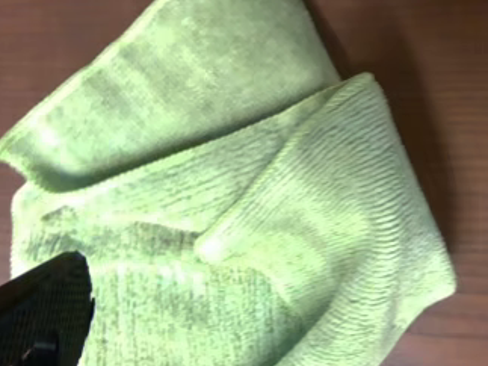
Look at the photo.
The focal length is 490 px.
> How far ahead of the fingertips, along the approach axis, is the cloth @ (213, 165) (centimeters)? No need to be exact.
9
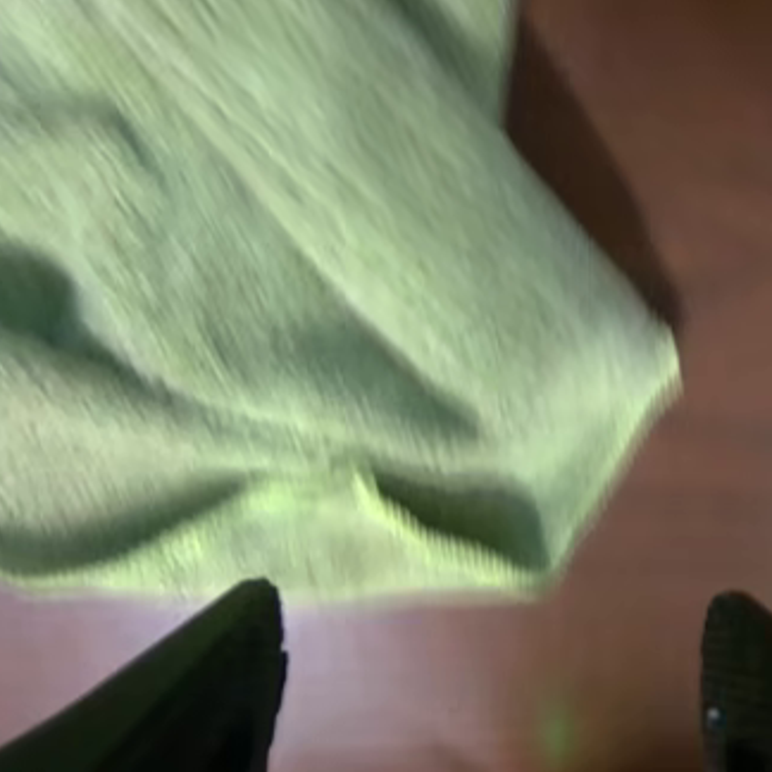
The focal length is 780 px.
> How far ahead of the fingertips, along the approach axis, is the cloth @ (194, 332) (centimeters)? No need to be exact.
10
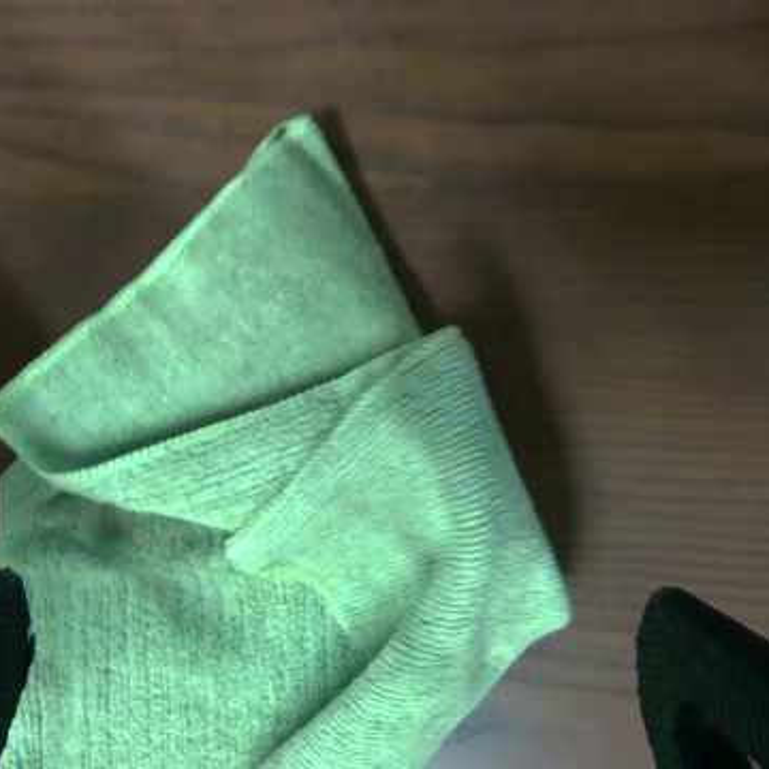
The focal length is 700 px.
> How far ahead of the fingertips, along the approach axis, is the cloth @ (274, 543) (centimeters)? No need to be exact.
10
